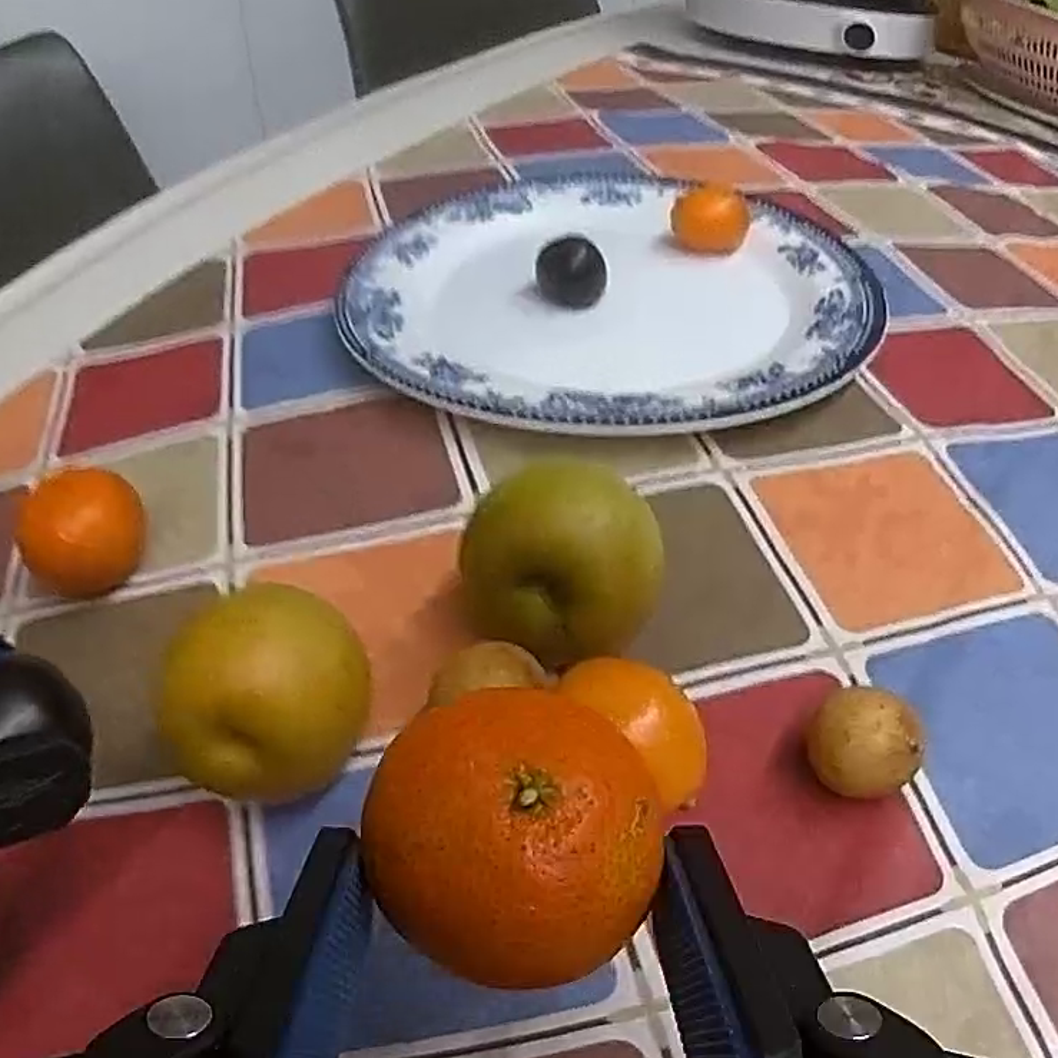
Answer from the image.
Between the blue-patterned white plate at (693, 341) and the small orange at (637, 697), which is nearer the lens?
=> small orange
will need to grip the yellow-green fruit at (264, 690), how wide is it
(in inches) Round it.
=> 2
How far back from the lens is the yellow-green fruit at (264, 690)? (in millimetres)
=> 170
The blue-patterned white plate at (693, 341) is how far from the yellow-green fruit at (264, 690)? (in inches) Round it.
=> 9
